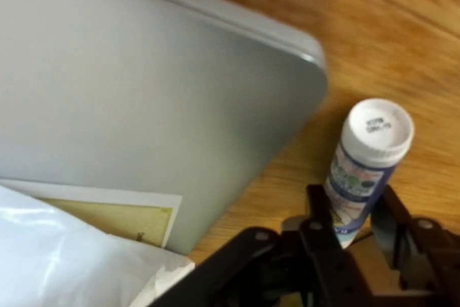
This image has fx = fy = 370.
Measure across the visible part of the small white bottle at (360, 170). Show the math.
Actual span: about 2.1 cm
Edge pixels: (334, 154), (386, 185)
Span in the image = sqrt((386 - 334)^2 + (185 - 154)^2) = 61 px
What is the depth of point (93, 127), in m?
0.110
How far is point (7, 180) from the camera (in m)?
0.128
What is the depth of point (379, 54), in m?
0.111
